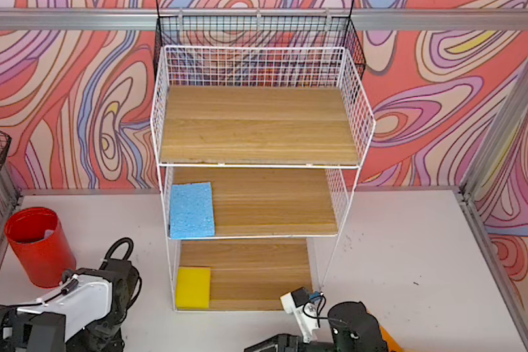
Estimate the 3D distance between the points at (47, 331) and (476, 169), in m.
1.141
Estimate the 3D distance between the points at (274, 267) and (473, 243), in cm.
49.3
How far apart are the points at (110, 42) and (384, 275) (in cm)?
77.1
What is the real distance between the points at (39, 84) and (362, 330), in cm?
84.3
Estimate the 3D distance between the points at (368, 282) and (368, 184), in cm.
33.0
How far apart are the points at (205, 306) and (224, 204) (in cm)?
23.4
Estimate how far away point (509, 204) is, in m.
1.124
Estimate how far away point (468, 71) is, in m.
1.045
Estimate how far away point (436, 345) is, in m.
0.974
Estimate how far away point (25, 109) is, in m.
1.090
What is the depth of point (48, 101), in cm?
107.7
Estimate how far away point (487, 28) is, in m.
0.978
